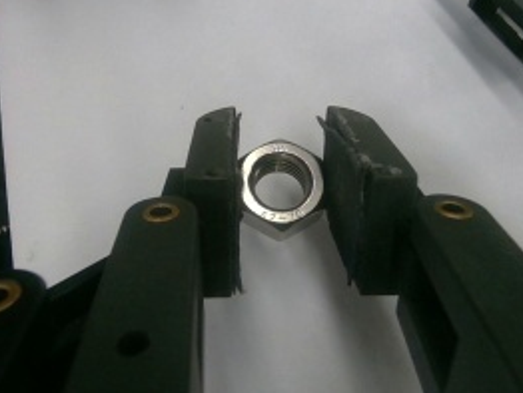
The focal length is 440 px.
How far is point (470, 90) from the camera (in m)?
0.12
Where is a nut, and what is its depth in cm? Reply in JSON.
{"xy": [278, 156], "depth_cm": 9.9}
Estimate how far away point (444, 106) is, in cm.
12.3
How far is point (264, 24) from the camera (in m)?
0.15
